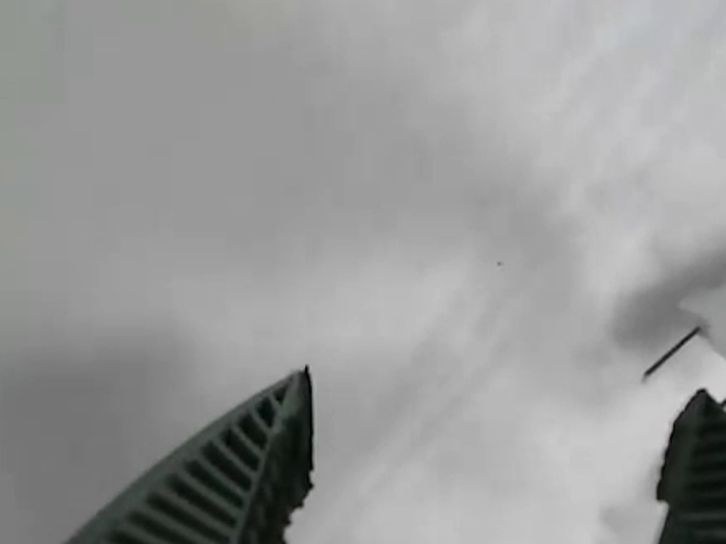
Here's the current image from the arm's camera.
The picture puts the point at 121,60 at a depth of 0.142 m.
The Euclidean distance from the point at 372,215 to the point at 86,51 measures 0.063 m.
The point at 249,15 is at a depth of 0.140 m.
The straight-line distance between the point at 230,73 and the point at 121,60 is 0.021 m.
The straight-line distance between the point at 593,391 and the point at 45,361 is 0.110 m.
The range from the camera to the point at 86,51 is 0.142 m.
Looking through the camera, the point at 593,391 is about 0.148 m away.
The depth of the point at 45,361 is 0.150 m.
